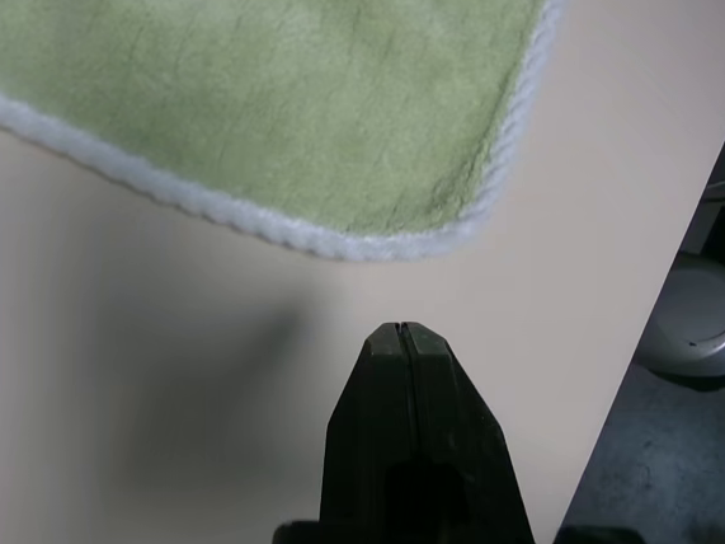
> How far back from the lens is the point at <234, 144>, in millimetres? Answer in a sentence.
Measured from the camera, the point at <234, 144> is 169 millimetres away.
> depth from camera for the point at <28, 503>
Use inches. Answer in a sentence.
The camera sees the point at <28, 503> at a depth of 6.4 inches.
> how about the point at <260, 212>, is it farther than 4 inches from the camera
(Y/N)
Y
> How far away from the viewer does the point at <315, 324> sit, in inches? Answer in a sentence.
The camera sees the point at <315, 324> at a depth of 7.3 inches.
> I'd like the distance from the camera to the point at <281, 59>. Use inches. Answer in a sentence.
The estimated depth of the point at <281, 59> from the camera is 6.8 inches.
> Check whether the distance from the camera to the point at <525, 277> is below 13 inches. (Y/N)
Y
